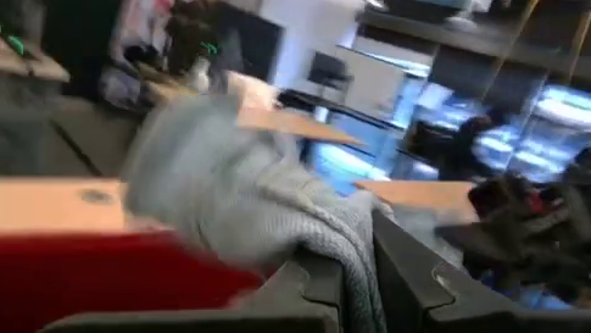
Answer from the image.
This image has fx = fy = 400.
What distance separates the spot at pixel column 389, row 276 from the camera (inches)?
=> approx. 2.9 in
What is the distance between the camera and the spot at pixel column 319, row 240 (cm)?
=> approx. 8.1 cm
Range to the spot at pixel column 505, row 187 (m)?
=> approx. 0.397 m
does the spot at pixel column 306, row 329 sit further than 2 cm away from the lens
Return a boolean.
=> true
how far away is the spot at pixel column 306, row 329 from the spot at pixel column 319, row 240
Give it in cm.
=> approx. 4.6 cm
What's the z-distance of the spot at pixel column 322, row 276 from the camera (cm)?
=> approx. 6.8 cm
